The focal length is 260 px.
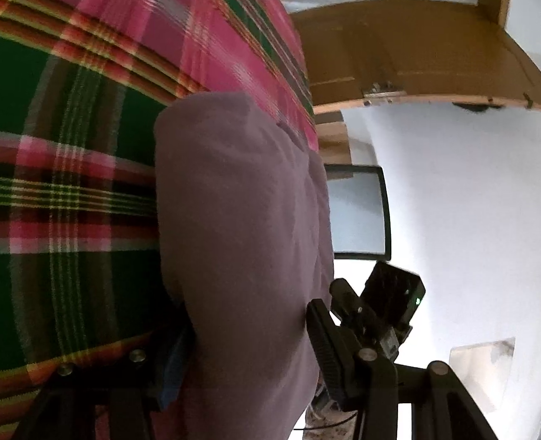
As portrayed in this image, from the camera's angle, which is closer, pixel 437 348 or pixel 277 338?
pixel 277 338

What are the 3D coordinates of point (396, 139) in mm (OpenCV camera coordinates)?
(646, -419, 1147)

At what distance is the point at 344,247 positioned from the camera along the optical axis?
3.290 feet

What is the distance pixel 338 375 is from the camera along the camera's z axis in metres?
0.07

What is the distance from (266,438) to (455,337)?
1292mm

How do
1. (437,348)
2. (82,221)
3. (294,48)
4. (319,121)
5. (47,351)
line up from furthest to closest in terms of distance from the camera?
(319,121) > (437,348) > (294,48) > (82,221) > (47,351)

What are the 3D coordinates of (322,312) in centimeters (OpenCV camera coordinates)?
(2.3, 4.0, 10.4)

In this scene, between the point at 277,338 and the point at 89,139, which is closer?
the point at 89,139

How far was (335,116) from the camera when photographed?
125.7 cm

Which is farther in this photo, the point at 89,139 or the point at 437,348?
the point at 437,348

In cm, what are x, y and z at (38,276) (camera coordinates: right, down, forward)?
(-7.3, 1.7, 5.4)

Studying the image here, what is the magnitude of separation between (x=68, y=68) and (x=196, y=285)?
0.327 feet

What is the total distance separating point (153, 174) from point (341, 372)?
0.11 m

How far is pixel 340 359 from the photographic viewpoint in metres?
0.07

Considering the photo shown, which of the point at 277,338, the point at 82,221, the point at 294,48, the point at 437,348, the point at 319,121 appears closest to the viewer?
the point at 82,221

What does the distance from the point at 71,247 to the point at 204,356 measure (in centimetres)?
6.4

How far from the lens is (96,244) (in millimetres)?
78

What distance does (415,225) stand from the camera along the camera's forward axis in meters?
1.06

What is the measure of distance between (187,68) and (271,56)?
191mm

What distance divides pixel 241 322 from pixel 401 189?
1219mm

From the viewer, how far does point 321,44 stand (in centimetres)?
113.3

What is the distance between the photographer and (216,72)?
16.0cm

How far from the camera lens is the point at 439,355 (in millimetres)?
904
